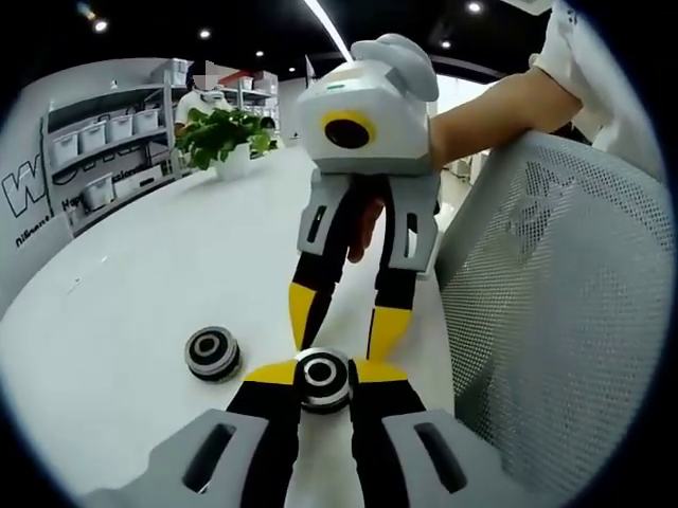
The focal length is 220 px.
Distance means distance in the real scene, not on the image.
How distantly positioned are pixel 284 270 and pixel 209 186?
63.2 centimetres

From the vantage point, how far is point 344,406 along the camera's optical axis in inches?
4.49

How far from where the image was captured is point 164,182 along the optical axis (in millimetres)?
1910

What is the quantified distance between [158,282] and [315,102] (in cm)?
27.3

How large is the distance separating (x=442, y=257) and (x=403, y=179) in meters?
0.159

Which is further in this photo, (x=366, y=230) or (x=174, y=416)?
(x=366, y=230)

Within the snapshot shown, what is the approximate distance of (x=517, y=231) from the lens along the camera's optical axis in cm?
15.6

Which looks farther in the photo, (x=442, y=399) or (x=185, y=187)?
(x=185, y=187)

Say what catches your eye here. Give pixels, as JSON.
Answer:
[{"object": "grey mesh chair", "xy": [551, 319]}]

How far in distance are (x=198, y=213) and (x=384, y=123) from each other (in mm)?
475

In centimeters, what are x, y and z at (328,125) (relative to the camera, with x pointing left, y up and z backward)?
(0.3, 6.6, -9.6)

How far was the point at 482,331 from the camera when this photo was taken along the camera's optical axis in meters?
0.158

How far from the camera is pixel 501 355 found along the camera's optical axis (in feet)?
0.423

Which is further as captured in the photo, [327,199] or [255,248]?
[255,248]

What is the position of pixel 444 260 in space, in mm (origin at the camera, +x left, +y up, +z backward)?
(-130, -2, -247)

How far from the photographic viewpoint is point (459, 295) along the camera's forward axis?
20.5cm

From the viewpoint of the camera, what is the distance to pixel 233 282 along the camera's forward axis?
0.221 meters

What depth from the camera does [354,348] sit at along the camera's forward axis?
0.507 feet
